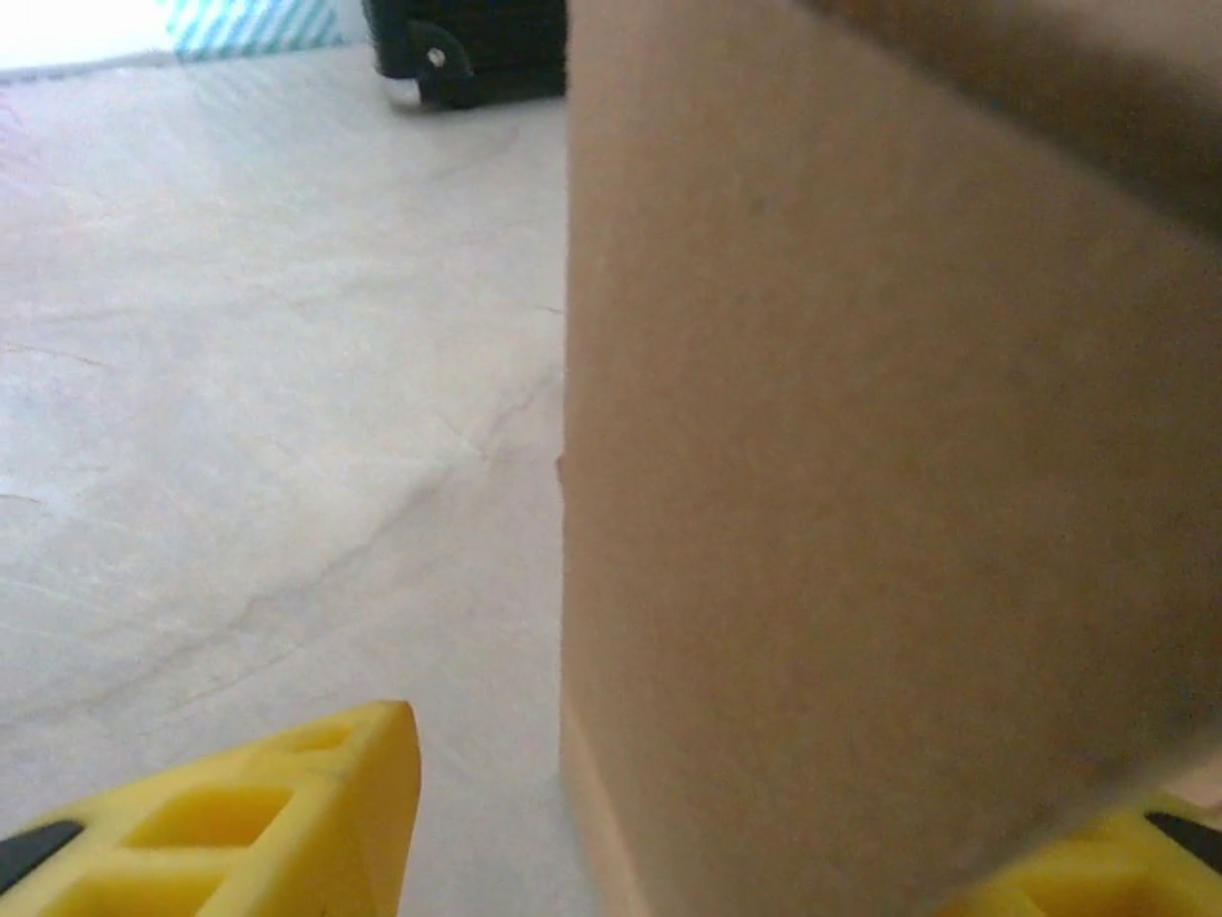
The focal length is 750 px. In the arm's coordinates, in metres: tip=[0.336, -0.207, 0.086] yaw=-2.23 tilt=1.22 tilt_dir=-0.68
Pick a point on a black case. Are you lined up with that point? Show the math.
Black case: at (468, 48)
Where the gripper would land if it went straight down: (590, 887)
Offset right in the image ~ -0.055 m
Offset up in the image ~ 0.318 m
Image right, in the arm's axes = (cos(yaw), sin(yaw)) = (cos(-2.23), sin(-2.23)) = (-0.612, -0.790)
Image up, in the arm's axes = (-sin(yaw), cos(yaw)) = (0.790, -0.612)
Move = offset right * image right + offset up * image up = -0.055 * (-0.612, -0.790) + 0.318 * (0.790, -0.612) = (0.285, -0.151) m
Goal = tip + move = (0.336, -0.207) + (0.285, -0.151) = (0.621, -0.358) m
Distance to move = sqrt(0.285**2 + (-0.151)**2) = 0.323 m
Lined up (within 0.02 m)? 0.323 >= 0.02, so no
